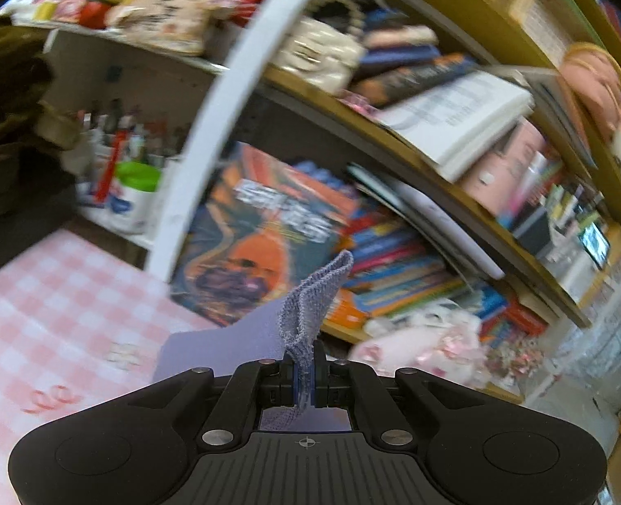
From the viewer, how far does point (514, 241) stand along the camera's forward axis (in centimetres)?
42.2

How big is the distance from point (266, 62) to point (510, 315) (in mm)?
671

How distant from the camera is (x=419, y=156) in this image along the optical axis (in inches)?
14.53

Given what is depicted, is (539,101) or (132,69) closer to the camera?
(539,101)

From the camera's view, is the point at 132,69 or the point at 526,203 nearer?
the point at 526,203

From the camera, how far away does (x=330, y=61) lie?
325 mm

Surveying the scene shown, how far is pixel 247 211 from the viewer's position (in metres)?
0.367

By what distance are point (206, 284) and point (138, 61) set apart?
0.563 metres

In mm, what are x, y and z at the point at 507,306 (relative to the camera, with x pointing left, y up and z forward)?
(-431, -110, 560)

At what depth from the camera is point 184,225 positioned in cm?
37.3

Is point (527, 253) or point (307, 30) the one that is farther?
point (527, 253)

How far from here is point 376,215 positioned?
480 millimetres

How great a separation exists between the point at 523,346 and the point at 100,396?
80.1 cm

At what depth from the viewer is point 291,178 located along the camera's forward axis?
0.363m

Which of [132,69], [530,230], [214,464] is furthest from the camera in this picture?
[132,69]

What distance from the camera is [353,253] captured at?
500 mm

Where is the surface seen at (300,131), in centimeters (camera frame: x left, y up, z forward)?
(2.0, 23.8, 57.0)

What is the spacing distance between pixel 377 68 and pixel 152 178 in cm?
38.5

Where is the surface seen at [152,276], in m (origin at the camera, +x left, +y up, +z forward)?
(0.226, -0.032, 0.395)

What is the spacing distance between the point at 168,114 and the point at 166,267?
0.346 metres

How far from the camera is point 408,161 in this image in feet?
1.258

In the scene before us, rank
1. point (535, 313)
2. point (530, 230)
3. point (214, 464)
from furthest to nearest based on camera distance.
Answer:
point (535, 313) → point (530, 230) → point (214, 464)

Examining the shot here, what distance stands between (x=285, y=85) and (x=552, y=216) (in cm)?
50.2
